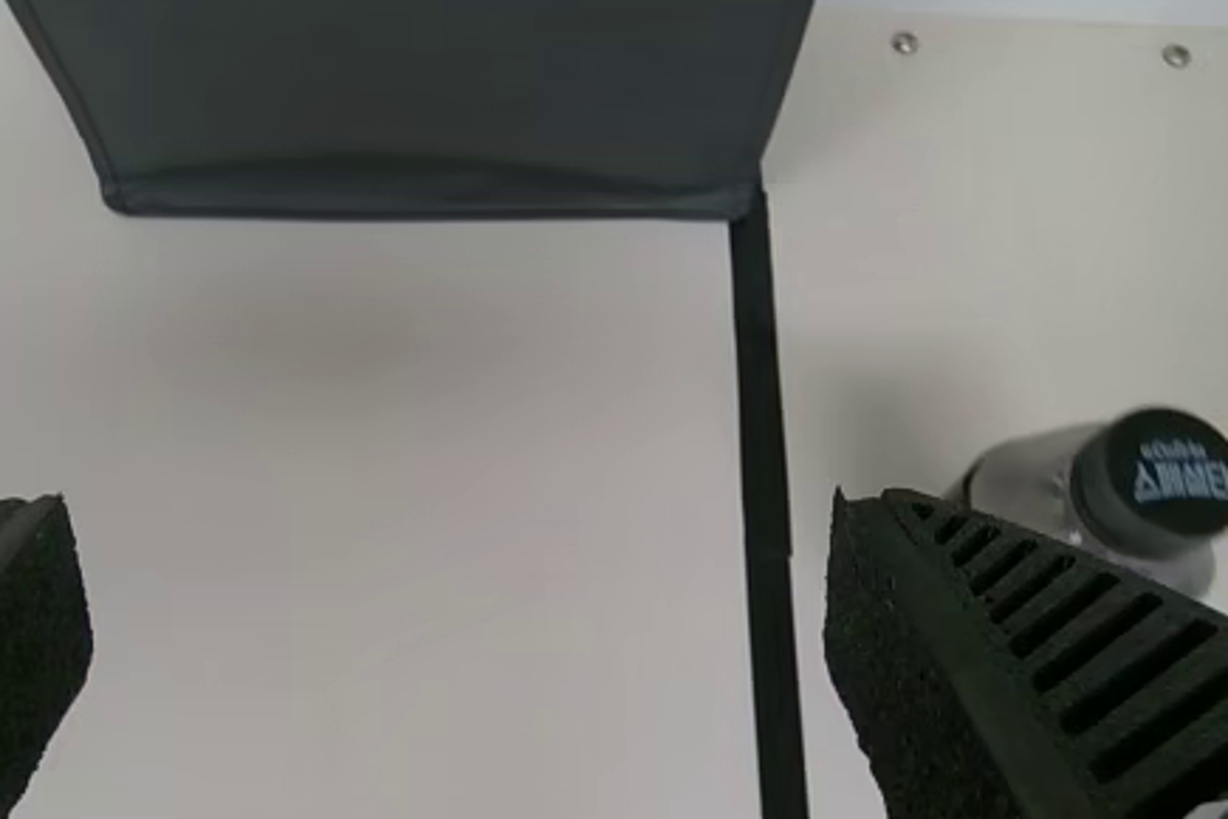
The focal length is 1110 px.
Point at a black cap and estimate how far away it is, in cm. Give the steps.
Position in the image: (1158, 481)
Opposite edges: (1103, 540), (1213, 431)
Size in pixels = √((1213 - 1103)² + (540 - 431)²) = 155 px
Physical size ≈ 4.2 cm
Distance from the camera = focal length × physical size / size in pixels = 1110 × 4.2 / 155 = 30.1 cm
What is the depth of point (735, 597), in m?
0.444
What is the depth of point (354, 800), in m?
0.409
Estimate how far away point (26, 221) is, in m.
0.504
